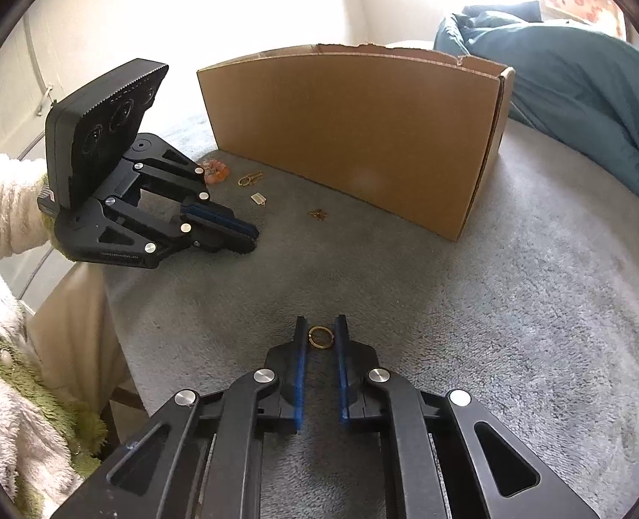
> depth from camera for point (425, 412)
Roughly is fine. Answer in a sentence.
From the viewpoint of this photo, point (425, 412) is 6 cm away.
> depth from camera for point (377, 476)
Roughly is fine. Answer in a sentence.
From the viewpoint of this photo, point (377, 476) is 7 cm away.
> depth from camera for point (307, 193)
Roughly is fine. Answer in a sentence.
From the viewpoint of this photo, point (307, 193) is 19 cm away.
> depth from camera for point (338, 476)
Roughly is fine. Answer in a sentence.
From the viewpoint of this photo, point (338, 476) is 7 cm away.
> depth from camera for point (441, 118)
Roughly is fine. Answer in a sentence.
From the viewpoint of this photo, point (441, 118) is 10 cm away.
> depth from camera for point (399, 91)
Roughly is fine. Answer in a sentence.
From the viewpoint of this photo, point (399, 91) is 11 cm away.
